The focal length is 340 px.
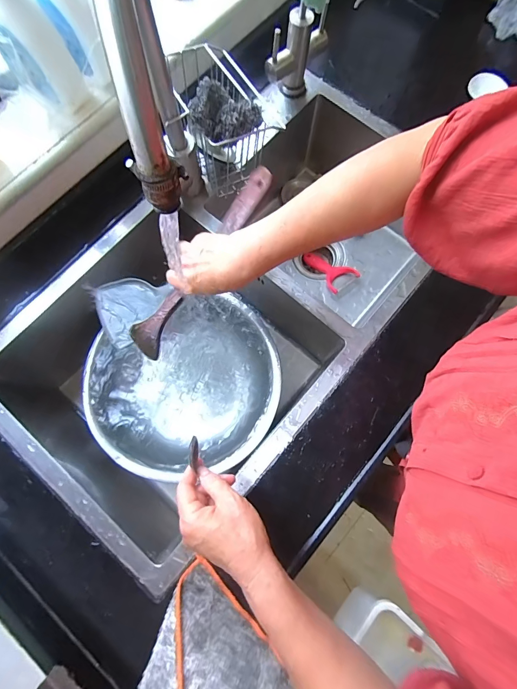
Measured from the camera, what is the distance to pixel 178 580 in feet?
1.38

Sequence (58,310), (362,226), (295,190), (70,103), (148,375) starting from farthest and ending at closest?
(295,190)
(58,310)
(148,375)
(70,103)
(362,226)

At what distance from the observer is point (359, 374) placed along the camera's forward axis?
1.586 ft

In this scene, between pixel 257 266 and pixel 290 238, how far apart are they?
49 millimetres

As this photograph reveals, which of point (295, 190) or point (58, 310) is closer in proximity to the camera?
point (58, 310)

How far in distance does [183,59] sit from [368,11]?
44.3 centimetres

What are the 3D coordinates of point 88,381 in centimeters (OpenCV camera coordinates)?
(-29.7, 6.4, 58.8)

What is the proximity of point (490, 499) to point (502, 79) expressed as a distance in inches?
27.31

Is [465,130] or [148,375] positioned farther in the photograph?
[148,375]

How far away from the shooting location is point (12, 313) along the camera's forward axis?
0.52m

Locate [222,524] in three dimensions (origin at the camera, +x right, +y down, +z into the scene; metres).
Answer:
(-0.034, 0.171, 0.321)

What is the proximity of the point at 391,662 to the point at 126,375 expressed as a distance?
2.085 feet

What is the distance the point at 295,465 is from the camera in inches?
17.91

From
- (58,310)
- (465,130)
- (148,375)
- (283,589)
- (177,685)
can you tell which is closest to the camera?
(465,130)

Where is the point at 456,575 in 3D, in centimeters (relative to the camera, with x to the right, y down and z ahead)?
(14.1, 16.5, 24.0)

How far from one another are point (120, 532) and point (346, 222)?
0.47 m

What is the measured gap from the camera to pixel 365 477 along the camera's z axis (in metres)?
0.45

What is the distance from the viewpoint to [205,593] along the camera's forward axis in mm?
416

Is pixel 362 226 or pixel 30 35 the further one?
pixel 30 35

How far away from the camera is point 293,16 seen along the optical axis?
495 mm

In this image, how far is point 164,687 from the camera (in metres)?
0.39

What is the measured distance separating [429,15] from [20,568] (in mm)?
1134

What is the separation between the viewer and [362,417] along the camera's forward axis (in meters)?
0.47
